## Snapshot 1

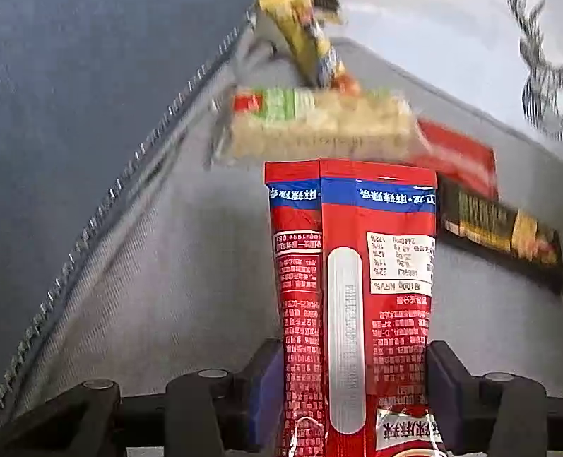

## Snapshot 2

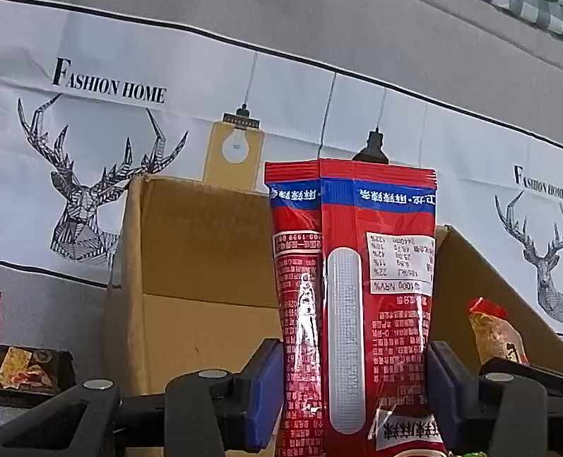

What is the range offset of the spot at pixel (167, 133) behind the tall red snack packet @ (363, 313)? ~39.5 cm
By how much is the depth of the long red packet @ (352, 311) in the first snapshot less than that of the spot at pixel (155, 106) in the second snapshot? 38.4 cm
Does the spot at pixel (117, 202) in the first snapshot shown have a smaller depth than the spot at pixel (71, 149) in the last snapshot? yes
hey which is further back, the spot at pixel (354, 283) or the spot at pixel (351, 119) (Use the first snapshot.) the spot at pixel (351, 119)
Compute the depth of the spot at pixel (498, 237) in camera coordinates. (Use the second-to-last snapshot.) ~30.6 cm
